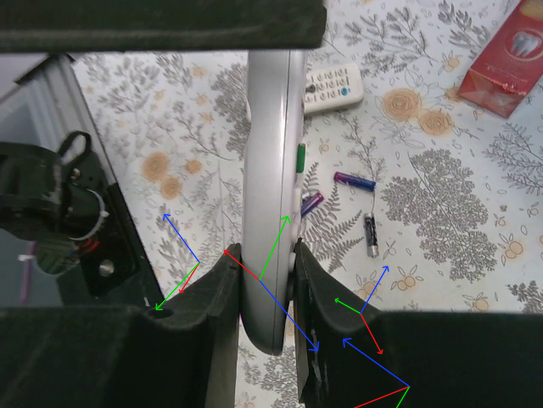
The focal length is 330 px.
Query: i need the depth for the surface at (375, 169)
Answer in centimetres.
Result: 34.6cm
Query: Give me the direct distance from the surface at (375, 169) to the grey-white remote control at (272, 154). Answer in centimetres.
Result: 26.7cm
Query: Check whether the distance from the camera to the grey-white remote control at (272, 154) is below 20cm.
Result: yes
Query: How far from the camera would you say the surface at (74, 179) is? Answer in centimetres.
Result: 44.7cm
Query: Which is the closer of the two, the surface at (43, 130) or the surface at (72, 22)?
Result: the surface at (72, 22)
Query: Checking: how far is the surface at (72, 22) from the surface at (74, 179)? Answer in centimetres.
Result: 45.0cm
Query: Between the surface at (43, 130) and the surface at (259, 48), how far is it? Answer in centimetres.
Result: 57.0cm
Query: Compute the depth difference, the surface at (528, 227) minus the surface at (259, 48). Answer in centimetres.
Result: 23.0cm
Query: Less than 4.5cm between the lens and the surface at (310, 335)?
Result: no
